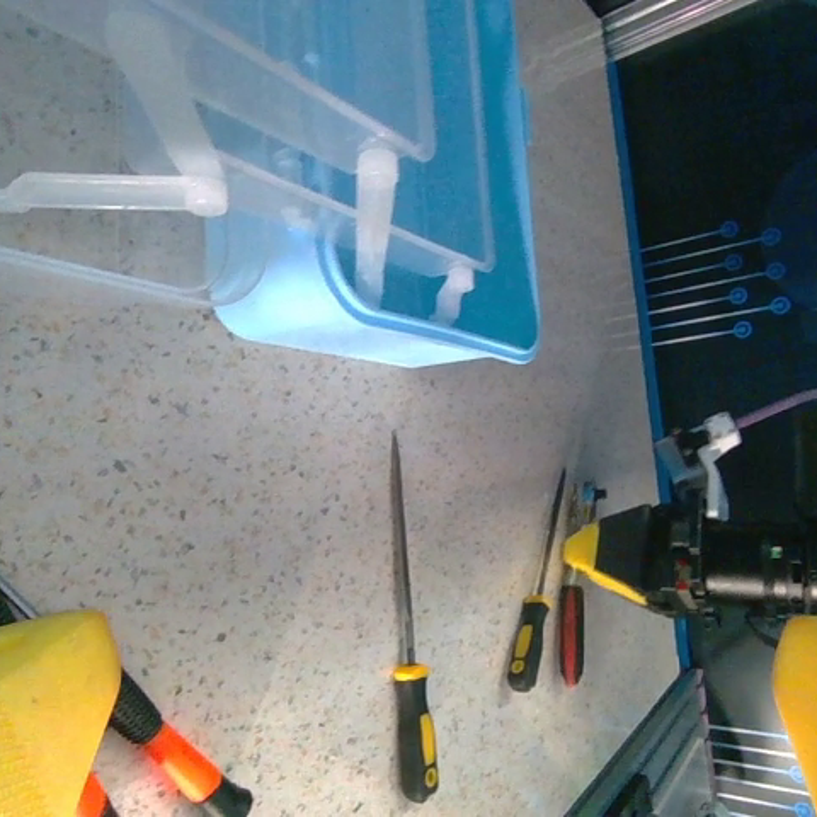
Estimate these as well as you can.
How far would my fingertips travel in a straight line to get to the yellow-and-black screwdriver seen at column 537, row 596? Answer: Approximately 13.8 inches.
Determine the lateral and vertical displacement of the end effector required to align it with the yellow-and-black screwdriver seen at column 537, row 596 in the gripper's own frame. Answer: 2.4 inches to the right, 9.0 inches down.
